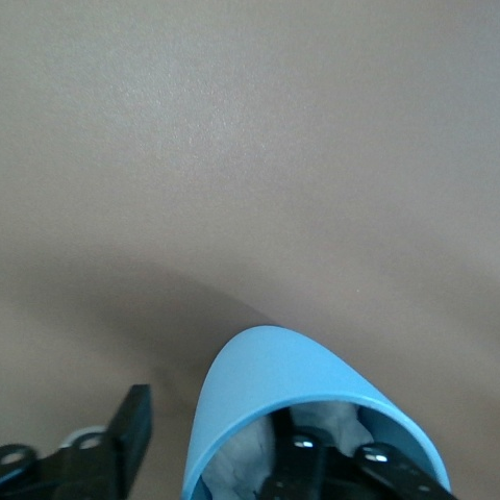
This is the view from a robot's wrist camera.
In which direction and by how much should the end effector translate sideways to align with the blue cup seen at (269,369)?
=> 1 in to the right
